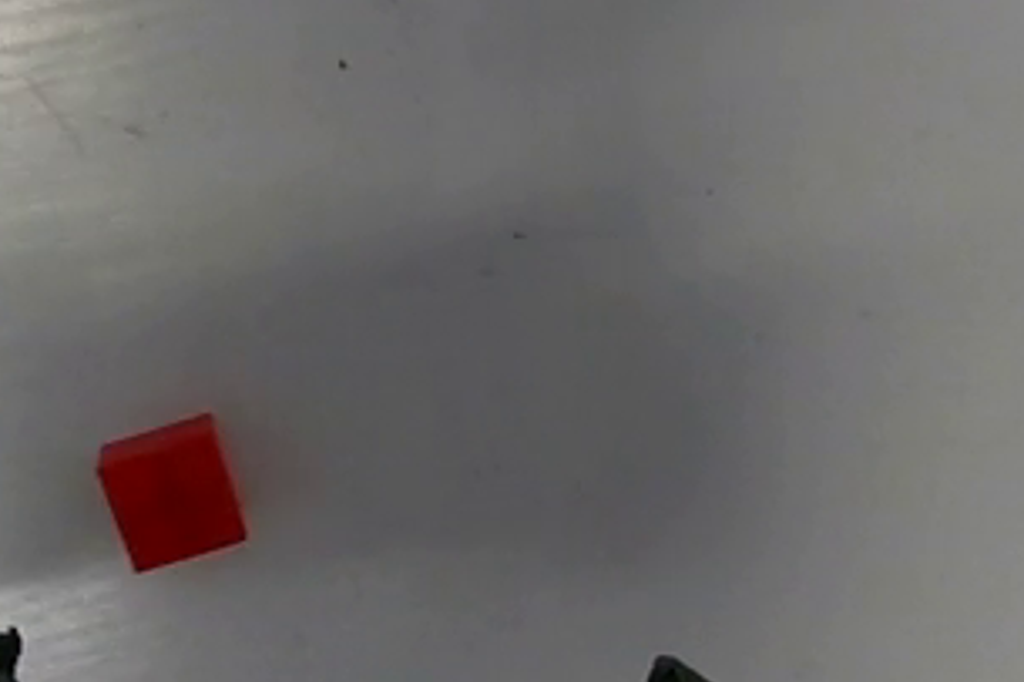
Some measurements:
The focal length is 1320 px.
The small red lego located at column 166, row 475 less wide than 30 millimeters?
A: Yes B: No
A
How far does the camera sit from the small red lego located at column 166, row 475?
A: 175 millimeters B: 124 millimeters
A
